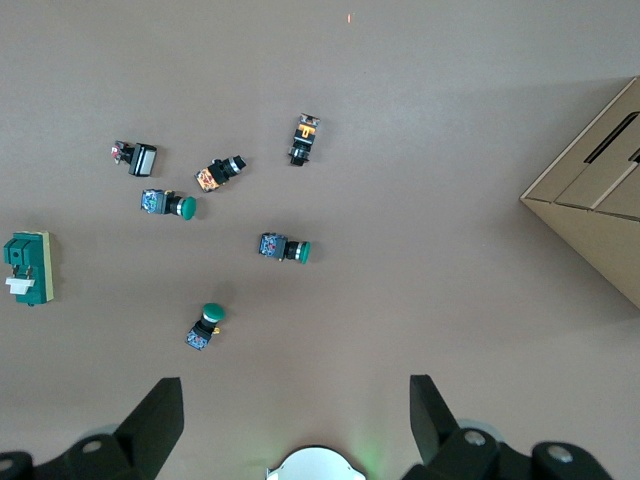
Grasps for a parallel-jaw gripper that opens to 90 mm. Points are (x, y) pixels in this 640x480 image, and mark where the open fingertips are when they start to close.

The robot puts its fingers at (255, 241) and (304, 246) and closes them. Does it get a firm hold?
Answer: No

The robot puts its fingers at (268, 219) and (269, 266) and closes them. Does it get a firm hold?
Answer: Yes

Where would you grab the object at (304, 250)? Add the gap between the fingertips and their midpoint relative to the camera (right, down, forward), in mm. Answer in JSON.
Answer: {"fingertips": [[283, 261], [288, 228]], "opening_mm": 56, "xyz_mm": [-60, 6, 638]}

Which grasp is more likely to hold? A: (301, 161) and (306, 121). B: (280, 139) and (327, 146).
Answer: B

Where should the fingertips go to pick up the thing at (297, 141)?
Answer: [[288, 137], [319, 146]]

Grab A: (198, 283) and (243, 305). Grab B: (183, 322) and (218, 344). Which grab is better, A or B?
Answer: B

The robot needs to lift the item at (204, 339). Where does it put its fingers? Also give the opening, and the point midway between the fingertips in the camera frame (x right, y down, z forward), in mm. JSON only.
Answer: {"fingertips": [[194, 315], [224, 332]], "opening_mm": 60, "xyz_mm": [-196, 142, 669]}

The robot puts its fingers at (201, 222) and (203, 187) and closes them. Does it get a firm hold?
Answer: No

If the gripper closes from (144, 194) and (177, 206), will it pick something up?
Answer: No

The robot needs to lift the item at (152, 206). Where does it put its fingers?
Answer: [[170, 218], [174, 185]]

